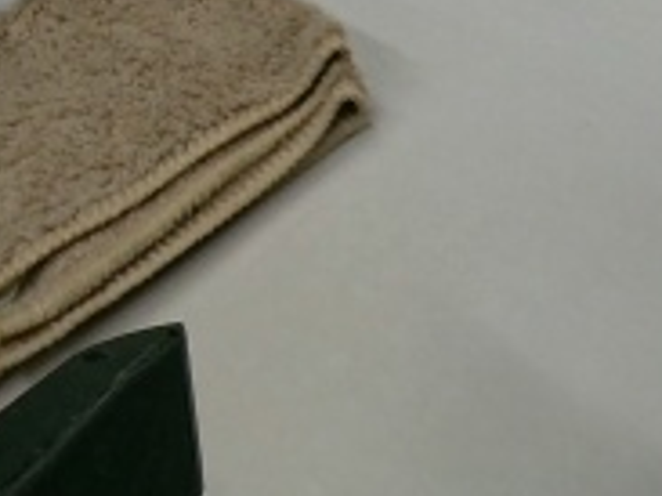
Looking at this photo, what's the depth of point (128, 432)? 81 mm
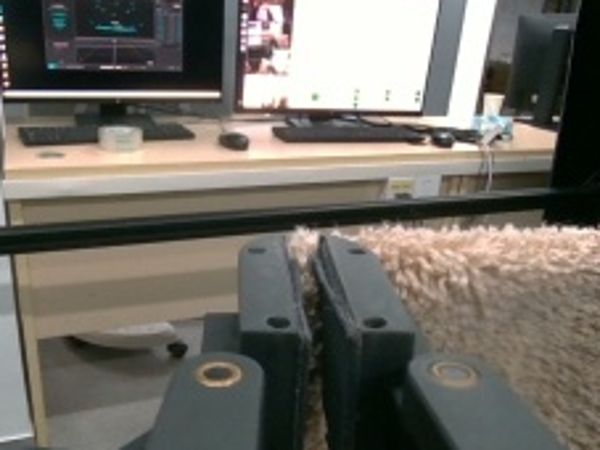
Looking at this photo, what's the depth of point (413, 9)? 1744 mm
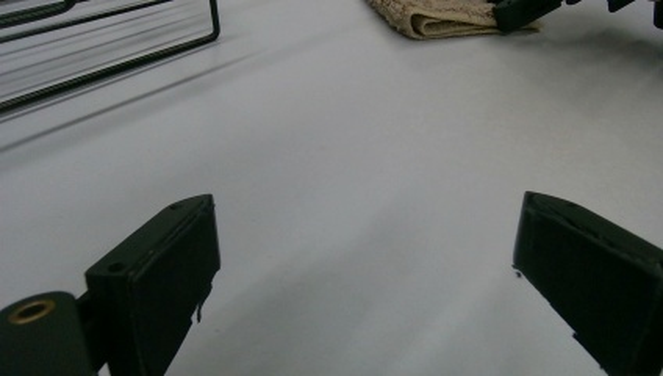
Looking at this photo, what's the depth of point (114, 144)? 166 mm
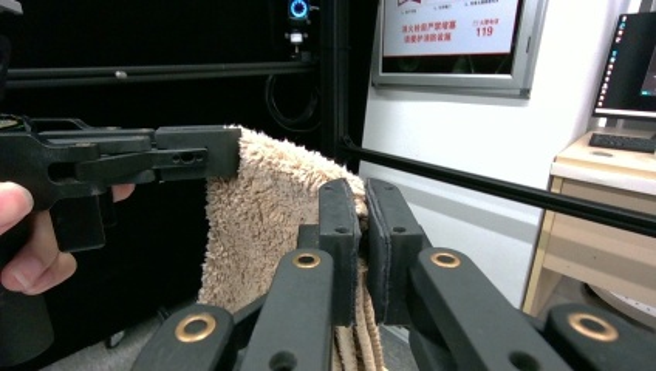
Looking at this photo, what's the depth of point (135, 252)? 1210 mm
